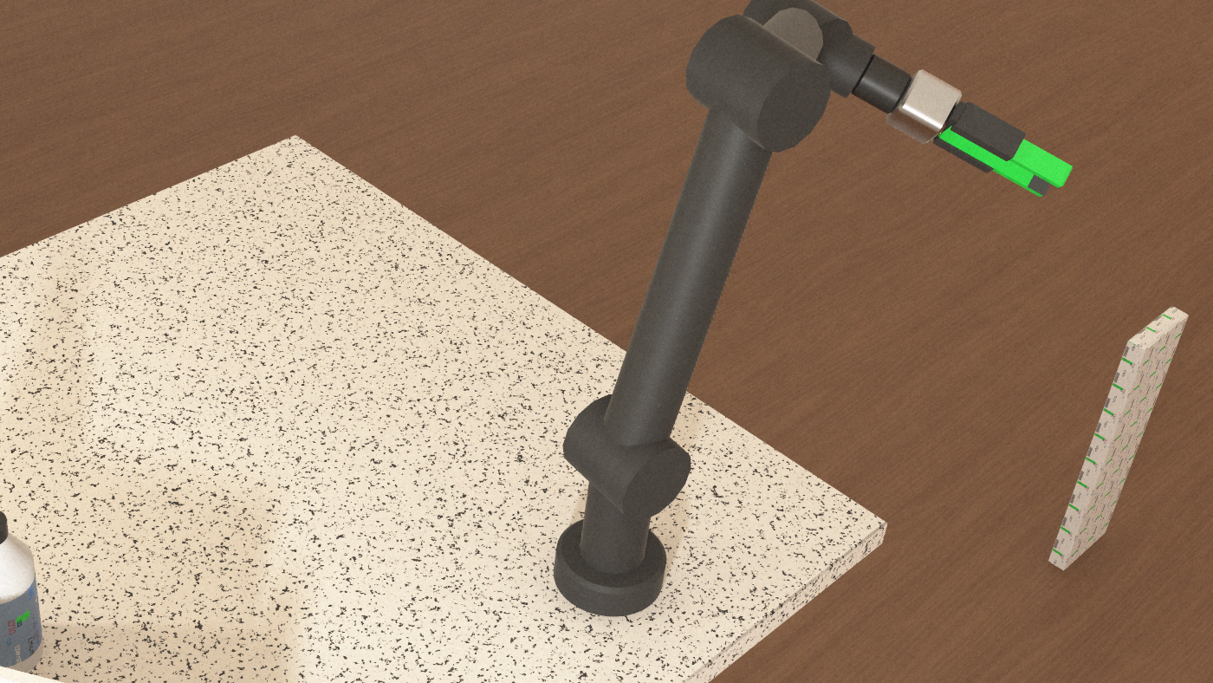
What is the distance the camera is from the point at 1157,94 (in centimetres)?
434.5

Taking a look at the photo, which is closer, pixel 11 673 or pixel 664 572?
pixel 11 673

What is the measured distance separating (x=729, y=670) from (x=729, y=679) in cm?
1.8

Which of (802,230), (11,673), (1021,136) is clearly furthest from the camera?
(802,230)

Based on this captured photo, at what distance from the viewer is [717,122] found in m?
1.337

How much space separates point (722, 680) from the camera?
2.738m

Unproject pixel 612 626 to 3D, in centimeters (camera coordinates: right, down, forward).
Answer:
(0.5, 24.1, 154.7)

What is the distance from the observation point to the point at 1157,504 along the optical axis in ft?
10.395

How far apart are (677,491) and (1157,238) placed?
260.6 cm

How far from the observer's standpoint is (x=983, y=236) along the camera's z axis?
12.391 feet

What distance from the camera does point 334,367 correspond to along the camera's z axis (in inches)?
69.89

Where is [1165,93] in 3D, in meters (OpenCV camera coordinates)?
(1.334, -0.592, 4.356)

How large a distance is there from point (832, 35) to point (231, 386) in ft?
2.140

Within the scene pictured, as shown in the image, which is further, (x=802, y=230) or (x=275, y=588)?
(x=802, y=230)

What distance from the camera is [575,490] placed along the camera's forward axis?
65.94 inches

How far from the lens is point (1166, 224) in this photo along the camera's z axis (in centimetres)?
389.3

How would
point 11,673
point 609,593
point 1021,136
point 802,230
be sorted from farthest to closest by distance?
1. point 802,230
2. point 1021,136
3. point 609,593
4. point 11,673

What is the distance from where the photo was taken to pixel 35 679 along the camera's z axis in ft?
4.208

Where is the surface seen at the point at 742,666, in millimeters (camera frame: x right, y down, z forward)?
(205, 491, 2765)

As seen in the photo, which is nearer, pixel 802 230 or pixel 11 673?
pixel 11 673

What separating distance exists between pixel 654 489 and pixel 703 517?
19.5 centimetres

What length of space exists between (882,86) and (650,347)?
0.422m

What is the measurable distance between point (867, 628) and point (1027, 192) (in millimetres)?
1411
